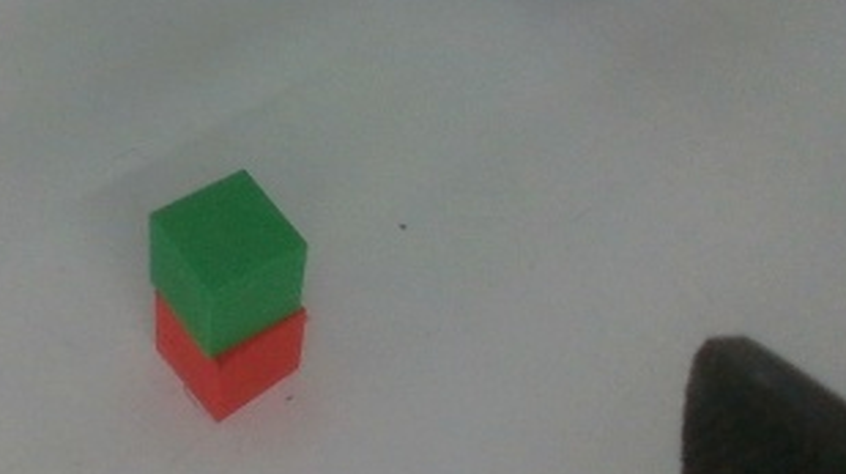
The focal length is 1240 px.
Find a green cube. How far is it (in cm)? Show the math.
Location: (223, 242)
Edges: (191, 195), (264, 326)
Span in pixels = √((264 - 191)² + (326 - 195)²) = 150 px
Physical span ≈ 6.8 cm
Depth = focal length × physical span / span in pixels = 1240 × 6.8 / 150 = 56.2 cm
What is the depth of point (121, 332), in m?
0.62
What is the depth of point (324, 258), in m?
0.65
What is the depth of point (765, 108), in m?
0.74
